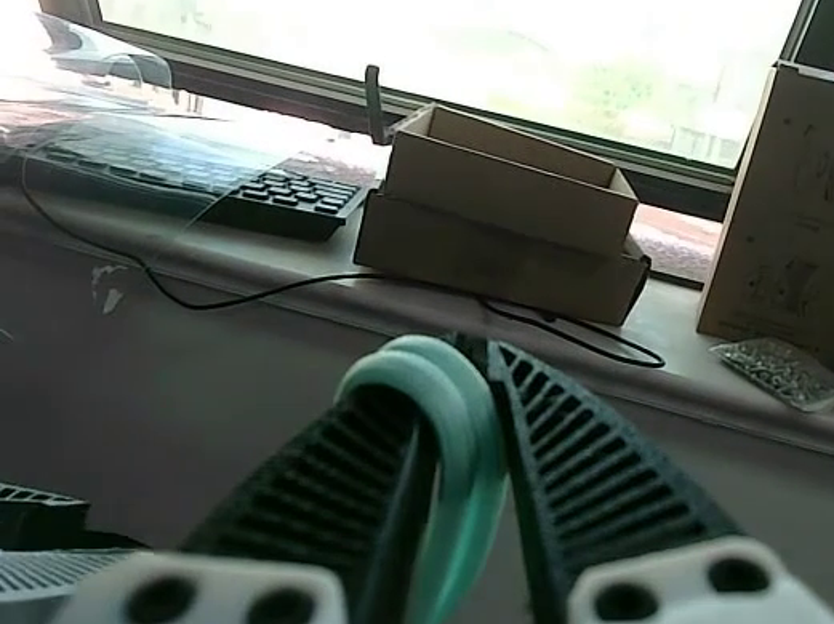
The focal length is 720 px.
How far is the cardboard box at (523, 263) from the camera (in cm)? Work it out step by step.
Actual size ≈ 19.5 cm
Endpoints: (360, 233), (643, 286)
Size in pixels = √((643 - 360)² + (286 - 233)²) = 288 px
Distance = focal length · actual size / size in pixels = 720 · 19.5 / 288 = 48.8 cm
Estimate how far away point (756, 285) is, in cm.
52.7
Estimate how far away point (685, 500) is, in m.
0.090
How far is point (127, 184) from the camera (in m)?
0.515
